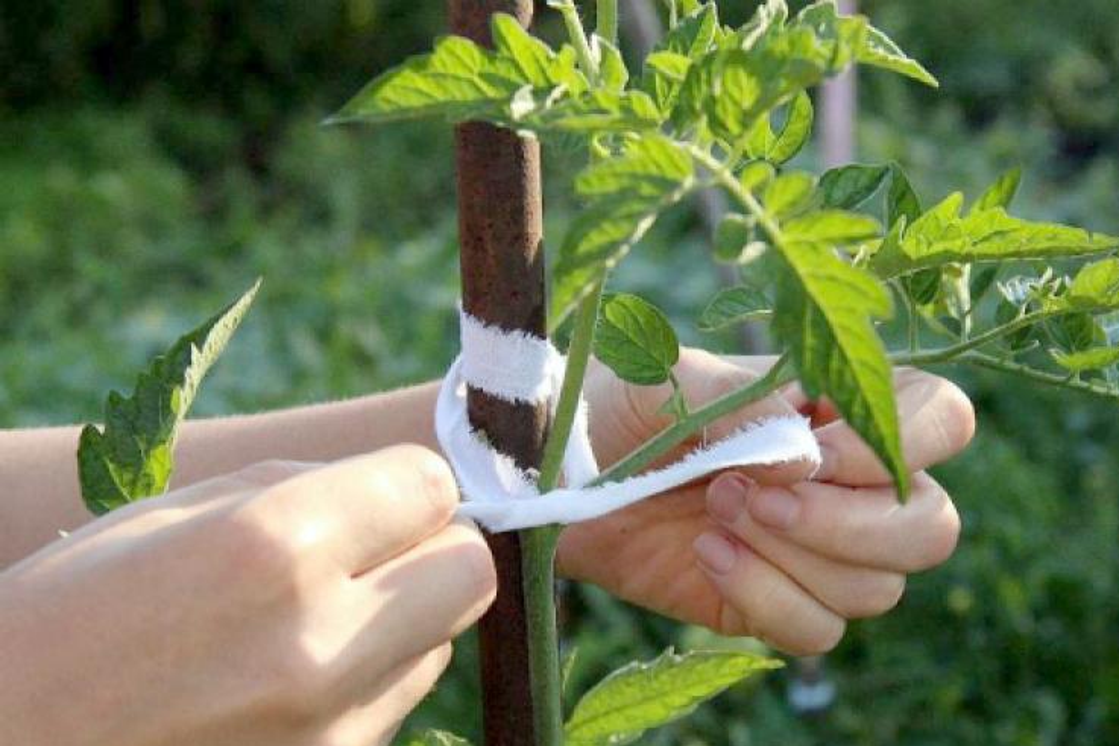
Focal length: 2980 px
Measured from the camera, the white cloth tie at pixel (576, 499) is 997 millimetres away.
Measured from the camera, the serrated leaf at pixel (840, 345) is 847 millimetres away.
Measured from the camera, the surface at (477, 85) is 876 millimetres away.
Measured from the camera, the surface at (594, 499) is 998 millimetres away.
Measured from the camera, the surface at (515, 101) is 862 millimetres away.
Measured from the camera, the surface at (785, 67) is 851 millimetres away.
